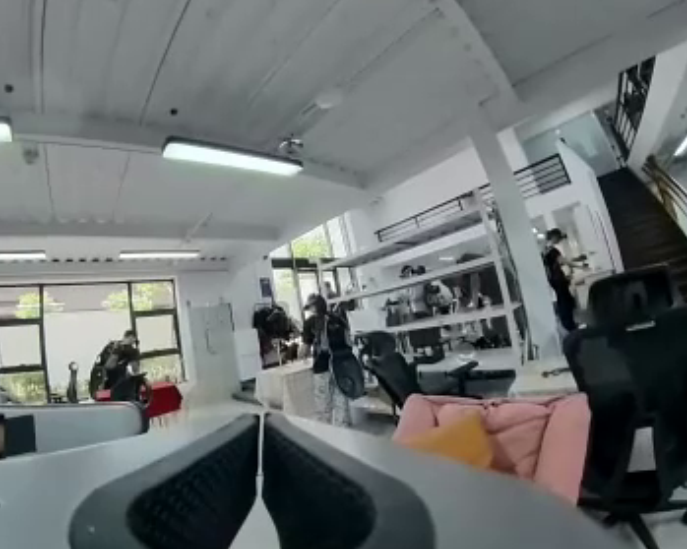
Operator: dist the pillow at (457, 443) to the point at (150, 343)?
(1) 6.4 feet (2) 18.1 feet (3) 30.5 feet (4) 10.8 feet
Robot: 2
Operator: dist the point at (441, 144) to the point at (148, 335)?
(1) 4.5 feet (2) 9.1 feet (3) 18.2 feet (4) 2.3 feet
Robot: 3
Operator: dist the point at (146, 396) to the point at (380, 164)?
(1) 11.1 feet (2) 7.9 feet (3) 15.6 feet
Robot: 1
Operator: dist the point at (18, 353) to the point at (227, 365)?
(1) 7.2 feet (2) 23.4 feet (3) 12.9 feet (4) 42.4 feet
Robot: 3
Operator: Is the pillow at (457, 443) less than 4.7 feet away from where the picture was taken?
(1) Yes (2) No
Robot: 1
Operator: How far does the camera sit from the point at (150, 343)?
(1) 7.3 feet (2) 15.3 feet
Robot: 2
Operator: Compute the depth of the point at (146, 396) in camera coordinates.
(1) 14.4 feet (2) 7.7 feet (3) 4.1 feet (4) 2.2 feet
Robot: 3
